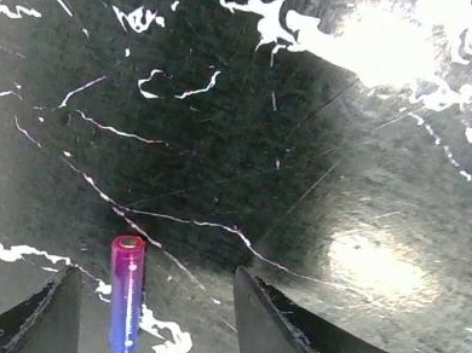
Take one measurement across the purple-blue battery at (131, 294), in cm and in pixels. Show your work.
Actual span ≈ 1.0 cm
Edge pixels: (112, 293), (142, 295)
Span in the image = sqrt((142 - 112)^2 + (295 - 293)^2) = 30 px
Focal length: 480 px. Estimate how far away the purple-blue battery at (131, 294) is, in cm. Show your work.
Distance from the camera = focal length * actual span / span in the image = 480 * 1.0 / 30 = 16.0 cm
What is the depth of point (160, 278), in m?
0.160
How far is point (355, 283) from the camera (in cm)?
14.6
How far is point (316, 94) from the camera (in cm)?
12.5
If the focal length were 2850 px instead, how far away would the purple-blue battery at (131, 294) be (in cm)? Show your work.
Distance from the camera = focal length * actual span / span in the image = 2850 * 1.0 / 30 = 95.0 cm
